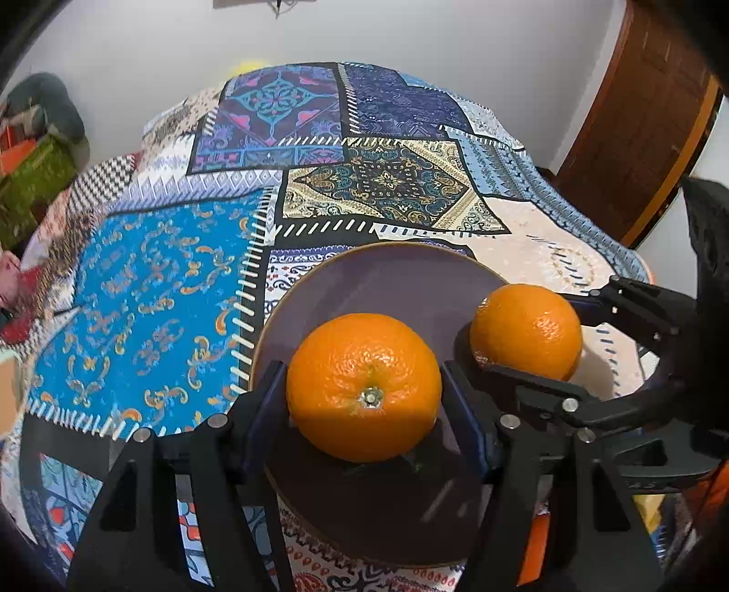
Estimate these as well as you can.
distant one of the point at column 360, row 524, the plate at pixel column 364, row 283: The plate at pixel column 364, row 283
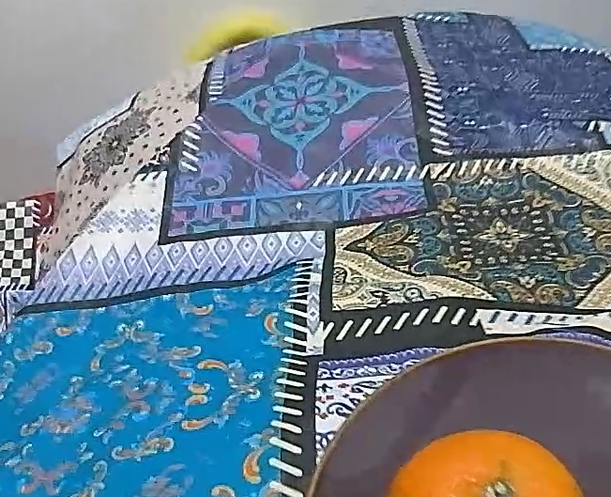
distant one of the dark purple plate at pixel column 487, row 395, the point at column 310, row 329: The point at column 310, row 329
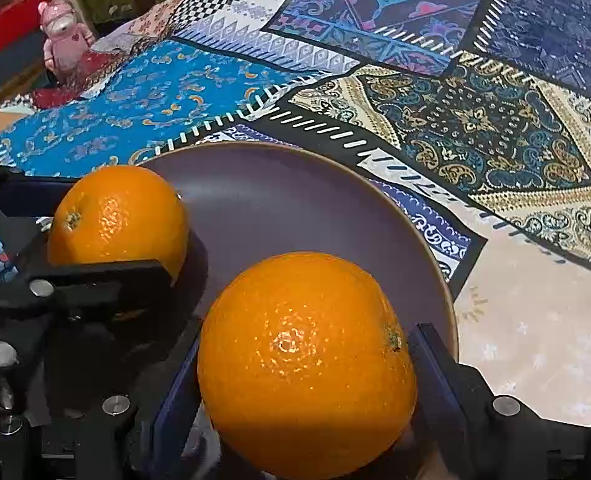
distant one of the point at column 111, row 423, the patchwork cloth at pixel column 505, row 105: The patchwork cloth at pixel column 505, row 105
